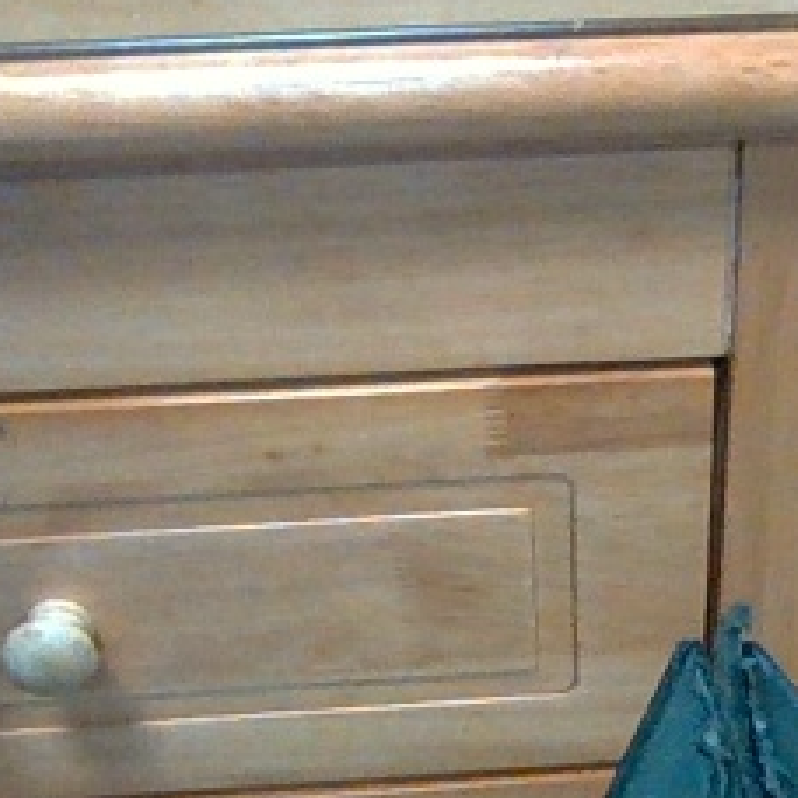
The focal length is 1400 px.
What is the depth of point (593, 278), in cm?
34.9
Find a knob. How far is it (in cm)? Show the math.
Location: (54, 652)
Endpoints: (1, 647), (99, 647)
Size in the image = 99 - 1 = 98 px
Actual size ≈ 2.6 cm
Distance = focal length · actual size / size in the image = 1400 · 2.6 / 98 = 37.1 cm
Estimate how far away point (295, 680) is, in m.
0.409
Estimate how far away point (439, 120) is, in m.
0.314
